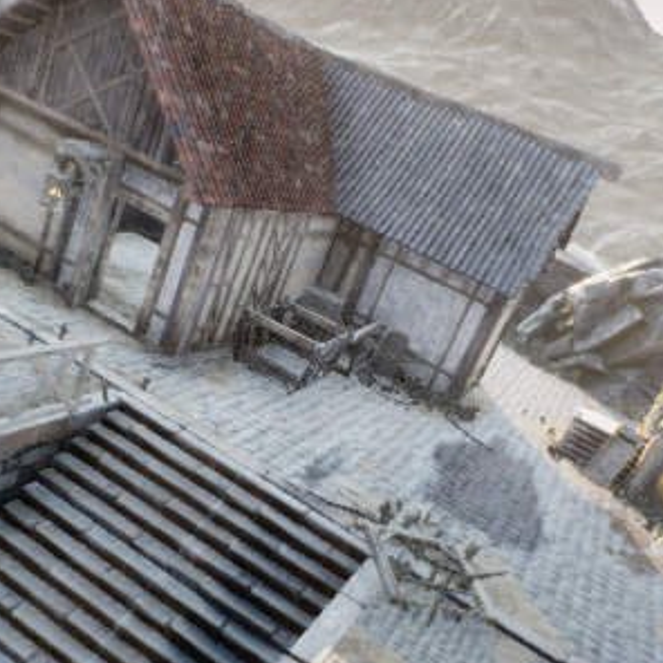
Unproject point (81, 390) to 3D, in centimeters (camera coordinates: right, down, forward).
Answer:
(-340, 84, 967)

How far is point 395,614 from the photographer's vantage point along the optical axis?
333 inches

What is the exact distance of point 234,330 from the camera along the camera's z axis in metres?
14.4

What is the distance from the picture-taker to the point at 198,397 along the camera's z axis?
1177cm

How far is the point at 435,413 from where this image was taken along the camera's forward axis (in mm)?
15560

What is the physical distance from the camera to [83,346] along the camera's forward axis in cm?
923

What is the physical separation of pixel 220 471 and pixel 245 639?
2.41 meters

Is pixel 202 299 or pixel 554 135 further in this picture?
pixel 554 135

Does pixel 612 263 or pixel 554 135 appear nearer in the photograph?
pixel 612 263

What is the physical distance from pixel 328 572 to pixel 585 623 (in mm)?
3795

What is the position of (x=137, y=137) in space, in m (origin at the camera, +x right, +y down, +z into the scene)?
(-3.21, -3.17, 12.08)

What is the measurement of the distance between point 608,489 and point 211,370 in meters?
8.90

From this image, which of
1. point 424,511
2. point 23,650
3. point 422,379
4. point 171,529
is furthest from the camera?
point 422,379

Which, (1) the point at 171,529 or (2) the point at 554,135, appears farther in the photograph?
(2) the point at 554,135

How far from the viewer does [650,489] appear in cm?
1512

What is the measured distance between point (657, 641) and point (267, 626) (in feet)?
19.0

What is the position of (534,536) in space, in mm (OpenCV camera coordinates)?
(3391, 3461, 11826)

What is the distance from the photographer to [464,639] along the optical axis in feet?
28.0

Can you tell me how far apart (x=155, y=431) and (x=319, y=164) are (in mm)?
7734

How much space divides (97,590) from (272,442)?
3.50 meters

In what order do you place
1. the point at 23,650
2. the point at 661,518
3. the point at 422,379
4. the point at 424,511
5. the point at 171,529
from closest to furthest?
the point at 23,650 → the point at 171,529 → the point at 424,511 → the point at 661,518 → the point at 422,379

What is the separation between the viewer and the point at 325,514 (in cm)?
981

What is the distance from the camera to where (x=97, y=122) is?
488 inches
